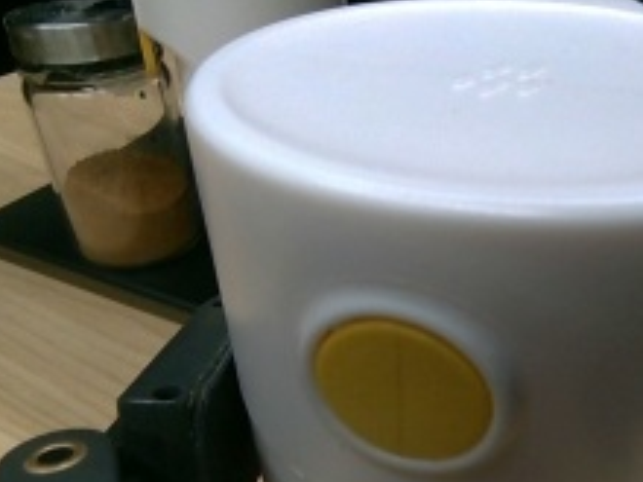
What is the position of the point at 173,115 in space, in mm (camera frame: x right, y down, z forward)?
(-62, -54, 289)

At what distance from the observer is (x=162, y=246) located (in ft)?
0.99

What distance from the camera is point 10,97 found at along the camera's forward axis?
556 millimetres

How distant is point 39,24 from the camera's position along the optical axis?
25.9 centimetres

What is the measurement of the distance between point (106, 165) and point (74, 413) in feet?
0.33

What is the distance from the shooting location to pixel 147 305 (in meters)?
0.29

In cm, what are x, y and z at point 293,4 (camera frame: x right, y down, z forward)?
(-0.8, -7.4, 20.9)

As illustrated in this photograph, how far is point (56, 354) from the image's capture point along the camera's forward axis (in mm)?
275

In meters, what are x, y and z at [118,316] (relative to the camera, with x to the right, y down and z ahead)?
(-0.088, 0.034, 0.293)

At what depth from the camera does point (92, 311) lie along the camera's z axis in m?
0.30

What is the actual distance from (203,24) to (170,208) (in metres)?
0.11

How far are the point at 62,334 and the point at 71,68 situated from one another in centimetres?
10.9

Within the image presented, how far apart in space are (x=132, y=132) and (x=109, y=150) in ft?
0.04

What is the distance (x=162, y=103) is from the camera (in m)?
0.28

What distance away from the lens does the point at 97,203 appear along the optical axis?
28.8cm

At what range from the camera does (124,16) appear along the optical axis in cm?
26.5

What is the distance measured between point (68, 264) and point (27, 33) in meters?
0.10
